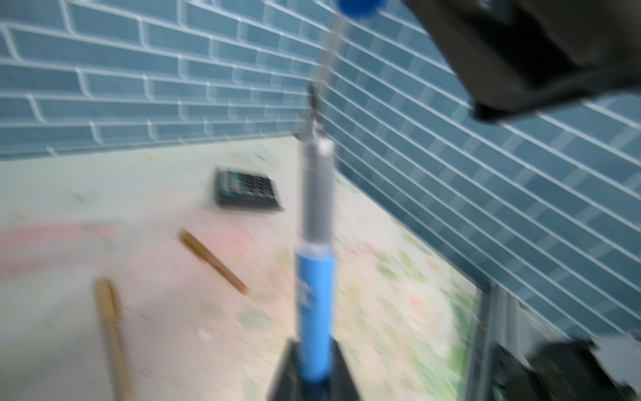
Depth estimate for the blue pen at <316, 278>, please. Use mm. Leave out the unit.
64
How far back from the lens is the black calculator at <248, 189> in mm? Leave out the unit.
464
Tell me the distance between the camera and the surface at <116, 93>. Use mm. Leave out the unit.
399
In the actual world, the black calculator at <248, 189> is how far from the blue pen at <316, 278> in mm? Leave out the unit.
428
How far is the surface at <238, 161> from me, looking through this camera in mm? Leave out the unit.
562
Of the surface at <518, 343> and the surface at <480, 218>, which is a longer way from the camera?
surface at <480, 218>
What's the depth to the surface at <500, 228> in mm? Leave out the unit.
558
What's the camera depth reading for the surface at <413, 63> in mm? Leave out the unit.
566
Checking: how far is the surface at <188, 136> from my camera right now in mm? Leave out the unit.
541
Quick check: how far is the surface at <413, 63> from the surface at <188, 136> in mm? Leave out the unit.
584
